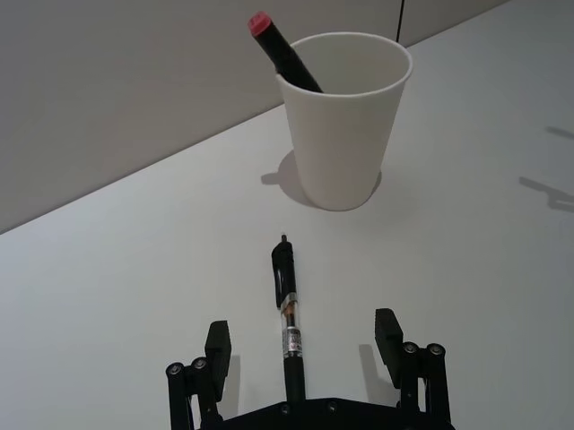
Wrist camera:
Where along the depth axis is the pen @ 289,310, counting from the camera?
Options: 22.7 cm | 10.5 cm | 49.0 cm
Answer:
22.7 cm
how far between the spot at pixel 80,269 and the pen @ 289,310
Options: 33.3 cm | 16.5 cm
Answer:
16.5 cm
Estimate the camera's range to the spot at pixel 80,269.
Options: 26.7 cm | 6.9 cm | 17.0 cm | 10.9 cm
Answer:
26.7 cm
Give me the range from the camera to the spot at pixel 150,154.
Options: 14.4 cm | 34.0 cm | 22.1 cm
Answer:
34.0 cm
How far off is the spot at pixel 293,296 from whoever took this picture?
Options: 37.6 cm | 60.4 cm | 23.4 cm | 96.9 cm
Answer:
23.4 cm
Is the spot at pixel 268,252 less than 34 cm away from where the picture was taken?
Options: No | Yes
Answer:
Yes
